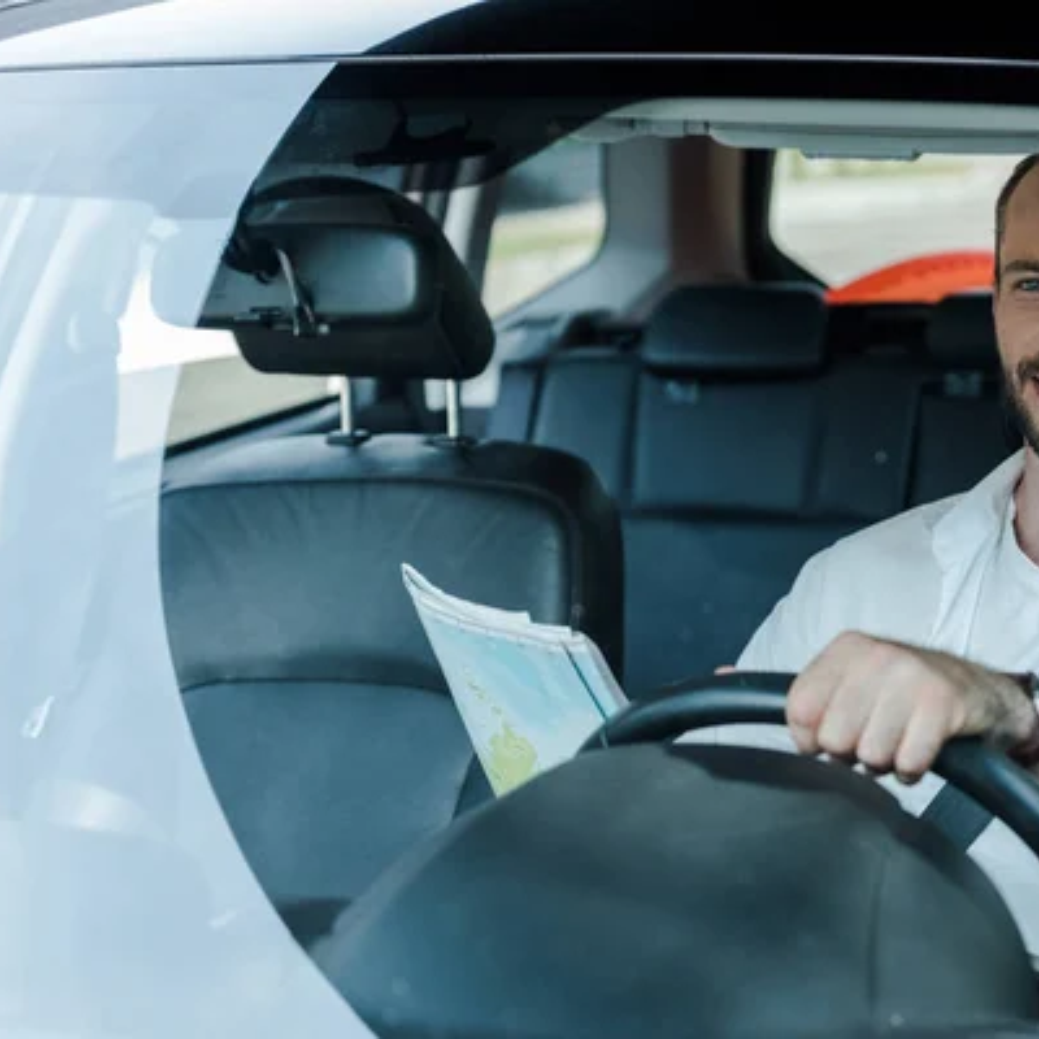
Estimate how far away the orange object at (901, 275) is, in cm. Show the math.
Endpoints: (826, 298), (994, 268)
Real span ≈ 40.0 cm
Span in pixels = √((994 − 826)² + (298 − 268)²) = 171 px
Focal length ≈ 1970 px
Depth = focal length × real span ÷ span in pixels = 1970 × 40.0 ÷ 171 = 460.8 cm
